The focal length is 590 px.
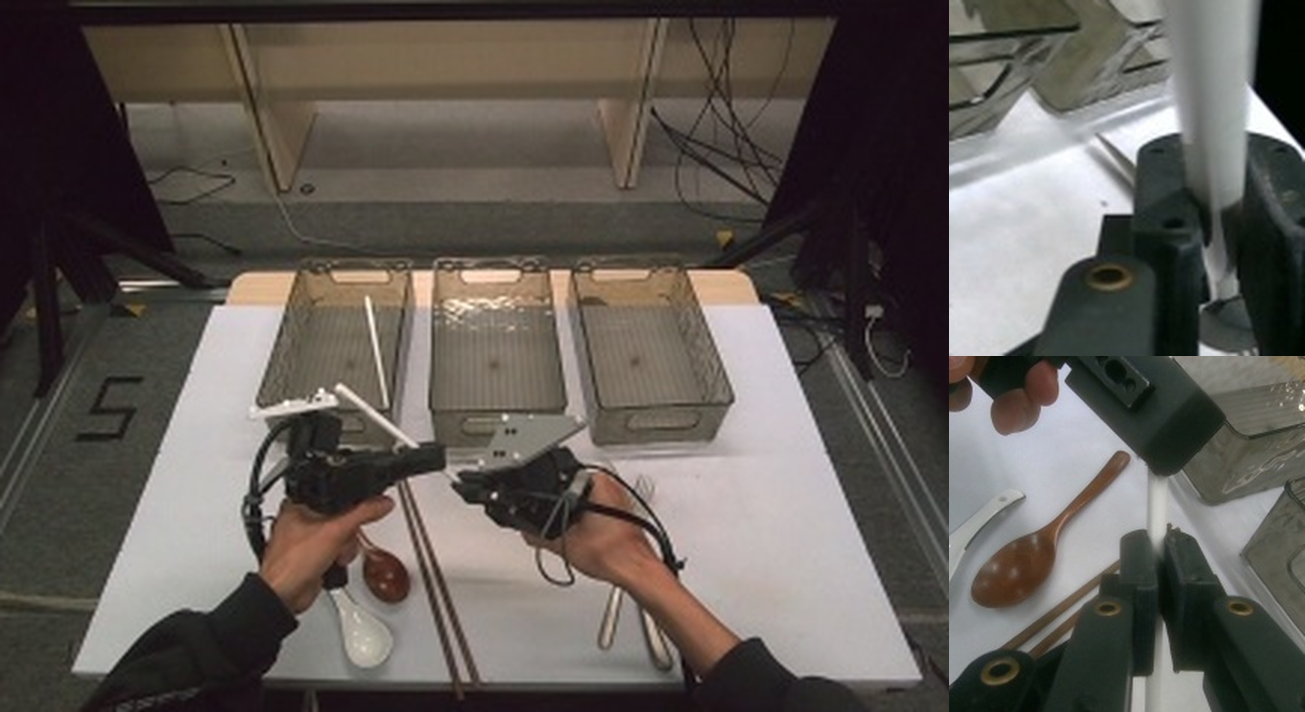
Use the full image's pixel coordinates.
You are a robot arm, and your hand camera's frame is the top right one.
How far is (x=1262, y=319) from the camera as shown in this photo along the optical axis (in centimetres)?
8.3

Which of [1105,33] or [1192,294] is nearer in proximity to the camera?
[1192,294]

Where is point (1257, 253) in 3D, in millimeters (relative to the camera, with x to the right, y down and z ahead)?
(19, 11, 85)

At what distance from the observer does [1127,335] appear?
61mm

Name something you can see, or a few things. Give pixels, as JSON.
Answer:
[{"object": "white chopstick", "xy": [1205, 20]}]

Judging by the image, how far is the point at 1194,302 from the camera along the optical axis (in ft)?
0.26

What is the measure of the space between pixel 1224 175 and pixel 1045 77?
0.27m

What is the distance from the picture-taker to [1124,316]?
6.4 cm

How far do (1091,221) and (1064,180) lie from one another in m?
0.03

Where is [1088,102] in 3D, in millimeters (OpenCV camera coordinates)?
(-23, -47, 364)

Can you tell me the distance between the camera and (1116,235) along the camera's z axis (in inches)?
3.54

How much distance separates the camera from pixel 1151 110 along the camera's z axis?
1.373ft

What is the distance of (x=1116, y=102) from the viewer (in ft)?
1.30

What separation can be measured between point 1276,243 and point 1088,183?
25.7 cm

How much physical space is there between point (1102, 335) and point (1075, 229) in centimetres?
24.2

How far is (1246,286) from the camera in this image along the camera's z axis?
92 mm

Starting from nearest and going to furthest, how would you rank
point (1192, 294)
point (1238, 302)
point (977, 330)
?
point (1192, 294) → point (1238, 302) → point (977, 330)

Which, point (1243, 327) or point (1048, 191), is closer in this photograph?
point (1243, 327)
